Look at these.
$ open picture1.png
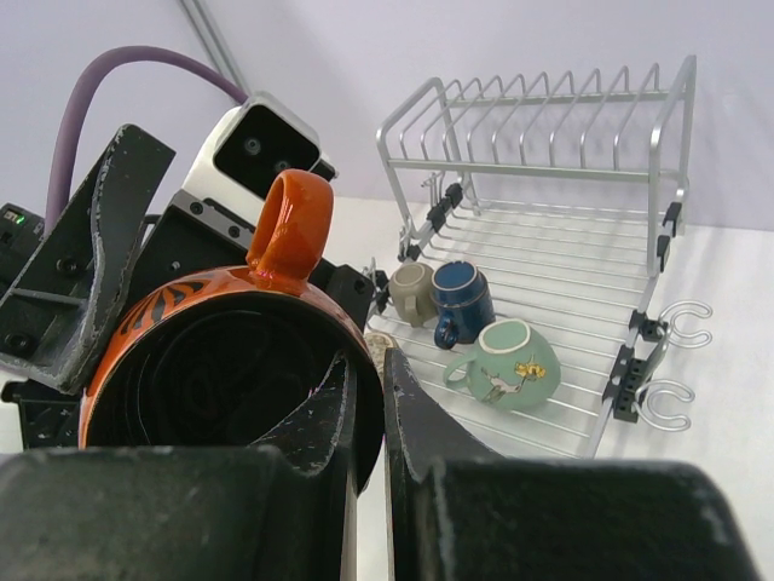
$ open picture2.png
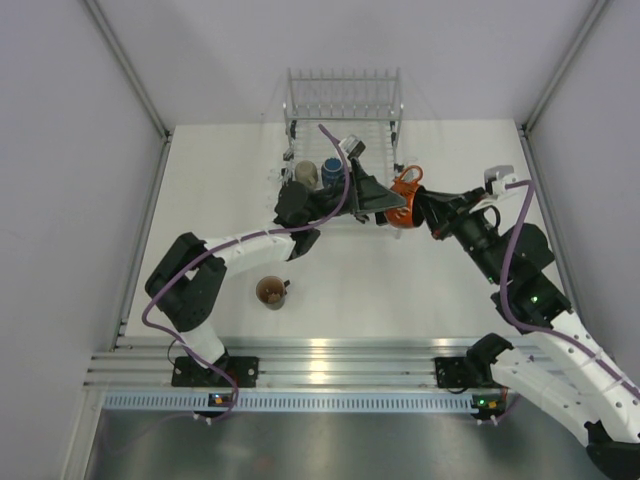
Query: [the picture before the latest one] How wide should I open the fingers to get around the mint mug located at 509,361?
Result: about 9.0 centimeters
